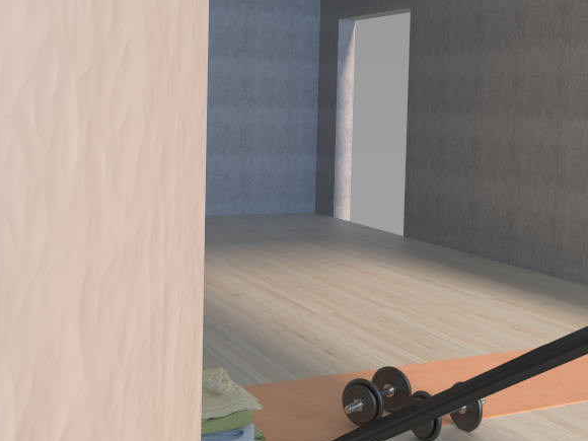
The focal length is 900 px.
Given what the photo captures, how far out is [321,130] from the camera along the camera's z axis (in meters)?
9.62

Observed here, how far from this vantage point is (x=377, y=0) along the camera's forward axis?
841 cm

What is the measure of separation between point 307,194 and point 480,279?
389cm

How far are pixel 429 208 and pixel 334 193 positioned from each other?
1.86 metres

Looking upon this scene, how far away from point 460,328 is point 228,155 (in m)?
5.04

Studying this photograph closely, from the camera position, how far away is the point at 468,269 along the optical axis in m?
6.50

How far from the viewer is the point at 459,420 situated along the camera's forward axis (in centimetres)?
327

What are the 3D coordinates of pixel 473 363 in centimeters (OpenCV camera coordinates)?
(82, 65, 409)

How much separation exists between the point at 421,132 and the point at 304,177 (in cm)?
222

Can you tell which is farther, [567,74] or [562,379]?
[567,74]

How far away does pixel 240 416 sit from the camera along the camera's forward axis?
300 centimetres

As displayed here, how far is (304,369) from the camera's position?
157 inches

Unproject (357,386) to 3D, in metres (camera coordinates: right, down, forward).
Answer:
(0.23, 0.59, 3.24)

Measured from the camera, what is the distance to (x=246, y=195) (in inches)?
374

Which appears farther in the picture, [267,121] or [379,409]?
[267,121]

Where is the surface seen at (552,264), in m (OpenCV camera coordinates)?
(1.82, 0.31, 6.25)

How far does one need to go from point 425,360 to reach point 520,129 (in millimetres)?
2908

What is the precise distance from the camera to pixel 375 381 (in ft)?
11.3

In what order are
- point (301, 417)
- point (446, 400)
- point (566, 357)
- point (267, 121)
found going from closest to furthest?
point (566, 357), point (446, 400), point (301, 417), point (267, 121)

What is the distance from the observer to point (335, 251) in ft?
23.6

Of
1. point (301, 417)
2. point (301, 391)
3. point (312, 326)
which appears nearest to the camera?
point (301, 417)

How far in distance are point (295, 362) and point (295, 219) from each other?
5110mm
